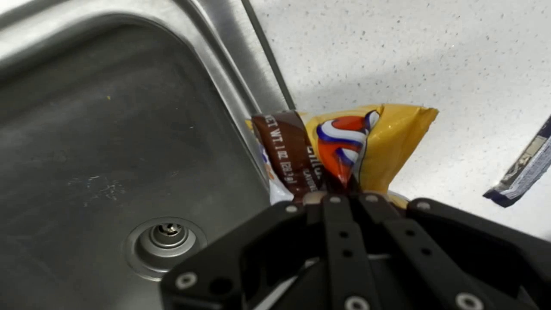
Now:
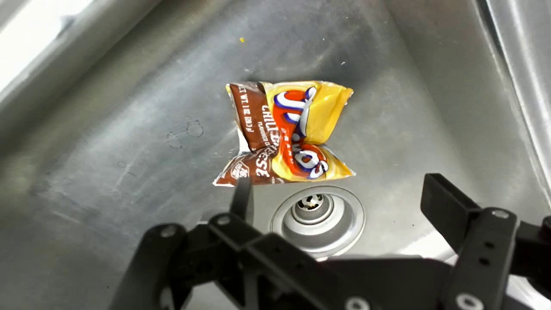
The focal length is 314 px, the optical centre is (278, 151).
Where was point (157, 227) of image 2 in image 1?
on the gripper
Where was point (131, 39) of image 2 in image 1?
[10, 80]
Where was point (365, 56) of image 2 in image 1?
[209, 125]
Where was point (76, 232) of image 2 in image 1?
out of view
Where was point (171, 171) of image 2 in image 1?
[31, 188]
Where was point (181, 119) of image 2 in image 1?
[47, 147]
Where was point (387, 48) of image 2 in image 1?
[225, 123]
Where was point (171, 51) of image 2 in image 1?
[45, 95]
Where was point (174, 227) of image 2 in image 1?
on the gripper
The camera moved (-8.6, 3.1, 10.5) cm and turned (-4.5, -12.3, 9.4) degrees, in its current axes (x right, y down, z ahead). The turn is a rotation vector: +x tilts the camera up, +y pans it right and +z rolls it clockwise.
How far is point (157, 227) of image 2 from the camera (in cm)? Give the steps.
In image 1: it moves with the camera, so can't triangulate
Depth by eye ≈ 11.0 cm
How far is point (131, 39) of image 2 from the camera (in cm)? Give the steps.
In image 1: (10, 80)
Lens distortion: small
Without the rotation = (10, 80) rotated by (4.5, 12.3, -9.4) degrees = (98, 100)
Disparity in y = 100 - 39 = 61 px
Pixels from centre = 100 - 151 = -51 px
Depth = (focal length × move down - pixels from centre × move ahead) / disparity = (314 × 3.1 - (-51) × 10.5) / 61 = (973.4 - (-535.5)) / 61 = 1508.9 / 61 = 24.7 cm
